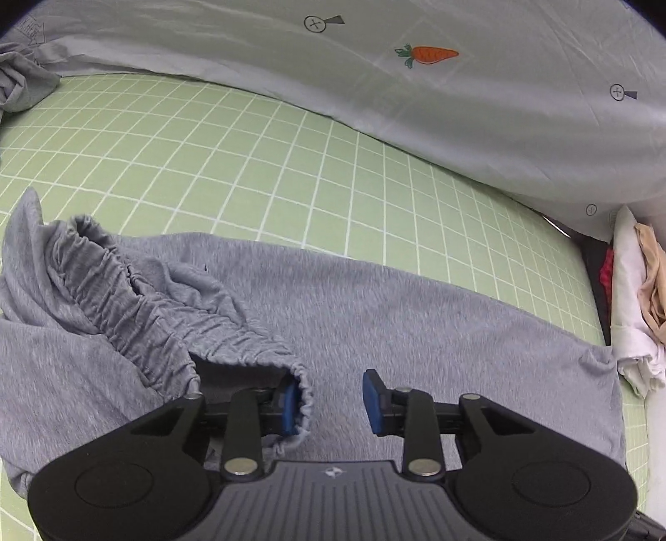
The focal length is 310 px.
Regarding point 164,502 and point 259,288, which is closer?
point 164,502

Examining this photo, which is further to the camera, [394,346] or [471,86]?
[471,86]

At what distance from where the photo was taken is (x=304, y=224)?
27.7 centimetres

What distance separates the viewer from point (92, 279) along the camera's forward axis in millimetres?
138

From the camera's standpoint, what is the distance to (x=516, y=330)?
0.298 m

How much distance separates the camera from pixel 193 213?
0.794ft

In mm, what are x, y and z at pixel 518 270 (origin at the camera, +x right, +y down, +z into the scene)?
(261, -43, 379)

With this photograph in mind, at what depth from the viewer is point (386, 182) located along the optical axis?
0.353m

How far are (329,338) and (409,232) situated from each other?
0.539 feet

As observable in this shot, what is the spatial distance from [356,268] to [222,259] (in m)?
0.107

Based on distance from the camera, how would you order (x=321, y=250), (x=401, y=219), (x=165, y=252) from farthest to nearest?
(x=401, y=219) > (x=321, y=250) > (x=165, y=252)

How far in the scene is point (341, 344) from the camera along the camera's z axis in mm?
227

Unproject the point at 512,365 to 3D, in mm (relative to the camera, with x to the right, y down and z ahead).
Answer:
(185, 66, 278)

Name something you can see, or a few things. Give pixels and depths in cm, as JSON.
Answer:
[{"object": "carrot-print sheet", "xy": [458, 84], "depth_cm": 30.2}]

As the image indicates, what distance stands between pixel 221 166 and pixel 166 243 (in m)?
0.123

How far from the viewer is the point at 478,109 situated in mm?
324

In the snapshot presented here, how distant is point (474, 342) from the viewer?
271mm

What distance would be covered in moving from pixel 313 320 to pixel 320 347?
0.021 metres
